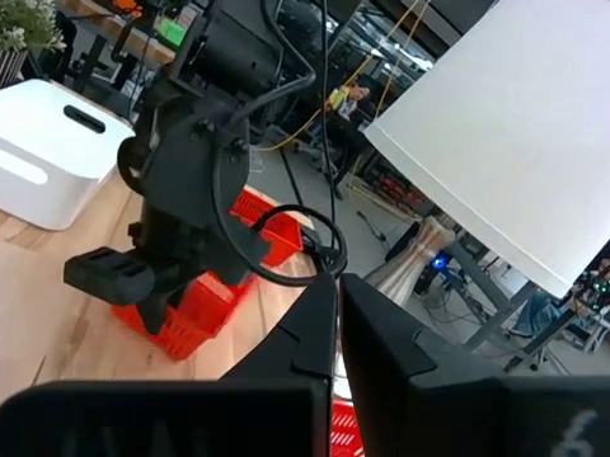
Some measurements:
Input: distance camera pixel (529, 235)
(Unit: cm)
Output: roughly 32.7 cm
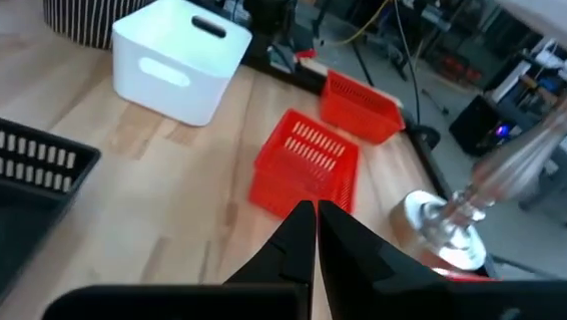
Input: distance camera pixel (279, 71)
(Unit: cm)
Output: roughly 62.5 cm
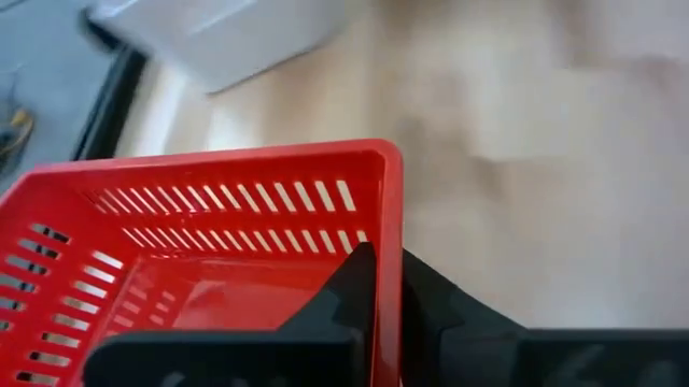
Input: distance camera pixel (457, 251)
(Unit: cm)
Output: roughly 14.6 cm
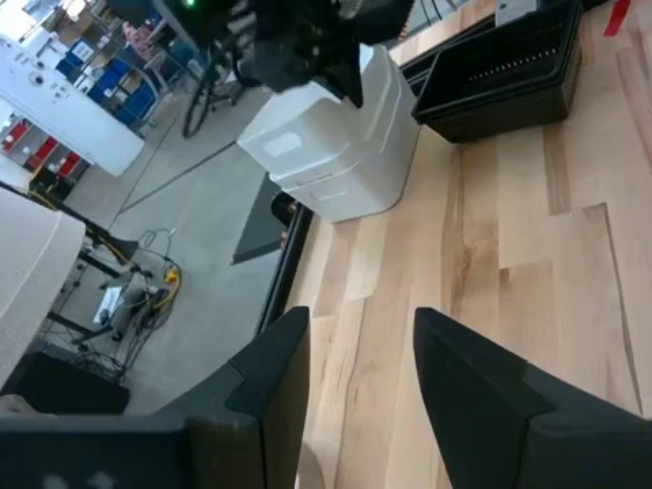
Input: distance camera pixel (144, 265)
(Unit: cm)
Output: roughly 350.7 cm
